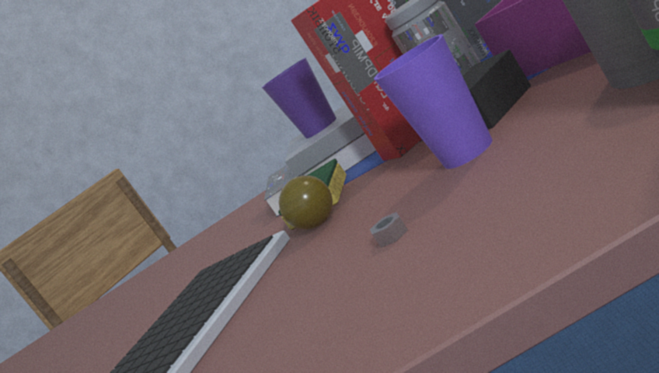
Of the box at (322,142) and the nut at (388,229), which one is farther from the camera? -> box
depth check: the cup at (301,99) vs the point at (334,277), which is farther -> cup at (301,99)
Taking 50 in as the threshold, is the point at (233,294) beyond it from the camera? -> Nope.
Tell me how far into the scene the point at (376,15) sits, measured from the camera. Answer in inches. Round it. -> 30
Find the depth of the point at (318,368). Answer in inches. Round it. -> 17
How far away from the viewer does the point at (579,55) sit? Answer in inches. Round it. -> 27
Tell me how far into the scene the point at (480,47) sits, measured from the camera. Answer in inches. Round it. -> 38
